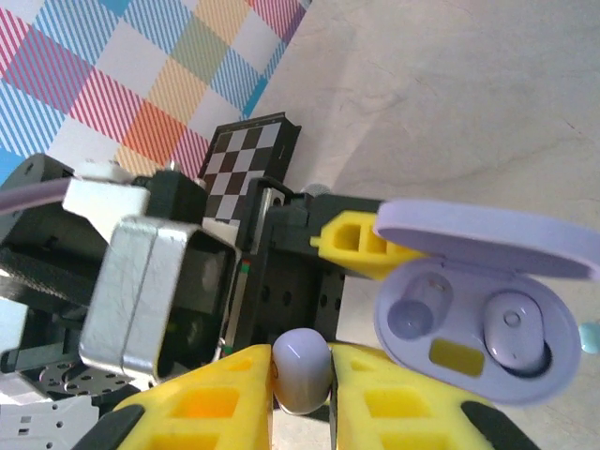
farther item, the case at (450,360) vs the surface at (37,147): surface at (37,147)
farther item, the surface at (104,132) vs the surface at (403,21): surface at (104,132)
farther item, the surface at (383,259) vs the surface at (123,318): surface at (383,259)
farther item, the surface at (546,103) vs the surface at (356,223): surface at (546,103)
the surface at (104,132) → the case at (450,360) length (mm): 646
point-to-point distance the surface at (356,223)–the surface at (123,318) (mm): 85
